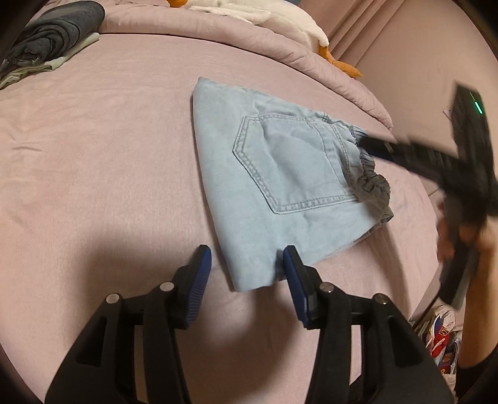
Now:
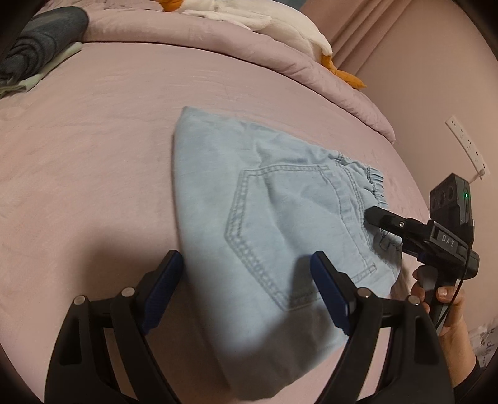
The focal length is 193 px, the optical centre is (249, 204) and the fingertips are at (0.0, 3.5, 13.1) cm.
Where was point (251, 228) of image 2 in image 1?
[250, 149]
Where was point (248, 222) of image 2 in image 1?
[248, 144]
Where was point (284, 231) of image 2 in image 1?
[275, 157]
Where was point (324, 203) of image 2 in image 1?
[309, 141]
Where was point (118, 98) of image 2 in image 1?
[142, 73]
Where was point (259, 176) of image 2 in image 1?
[257, 121]
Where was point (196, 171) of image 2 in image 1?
[211, 115]
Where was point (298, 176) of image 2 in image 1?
[287, 122]
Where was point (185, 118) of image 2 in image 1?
[200, 85]
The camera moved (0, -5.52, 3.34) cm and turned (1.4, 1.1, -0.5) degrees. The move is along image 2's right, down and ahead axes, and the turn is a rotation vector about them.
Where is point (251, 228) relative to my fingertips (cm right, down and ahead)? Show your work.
In image 1: (250, 149)
Lens distortion: small
With the camera's turn undone = (250, 149) rotated by (-1.4, -1.1, 0.5) degrees = (247, 154)
Shift in y = 154 - 228 = -74 px
Pixels from centre = 154 - 204 = -50 px
Depth = (focal length × move down - pixels from centre × move ahead) / shift = (193 × (-5.52) - (-50) × 3.34) / (-74) = (-1065.36 - (-167)) / (-74) = -898.36 / (-74) = 12.1 cm
Right of the camera = (x - centre x) × depth / focal length = (251 - 249) × 12.1 / 193 = 0.1 cm
Down from the camera = (y - centre y) × depth / focal length = (228 - 204) × 12.1 / 193 = 1.5 cm
From the fingertips = (right, down, depth) - fingertips = (0.1, 1.5, 12.1) - (0.0, 3.5, 13.1) = (0.1, -2.0, -1.0) cm
Between the fingers? no
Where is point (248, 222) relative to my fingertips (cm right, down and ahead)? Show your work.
In image 1: (248, 144)
Lens distortion: small
With the camera's turn undone = (248, 144) rotated by (-1.4, -1.1, 0.5) degrees = (245, 149)
Shift in y = 149 - 222 = -73 px
Pixels from centre = 149 - 204 = -55 px
Depth = (focal length × move down - pixels from centre × move ahead) / shift = (193 × (-5.52) - (-55) × 3.34) / (-73) = (-1065.36 - (-183.7)) / (-73) = -881.66 / (-73) = 12.1 cm
Right of the camera = (x - centre x) × depth / focal length = (248 - 249) × 12.1 / 193 = -0.1 cm
Down from the camera = (y - centre y) × depth / focal length = (222 - 204) × 12.1 / 193 = 1.1 cm
From the fingertips = (right, down, depth) - fingertips = (-0.1, 1.1, 12.1) - (0.0, 3.5, 13.1) = (-0.1, -2.4, -1.0) cm
Between the fingers? no
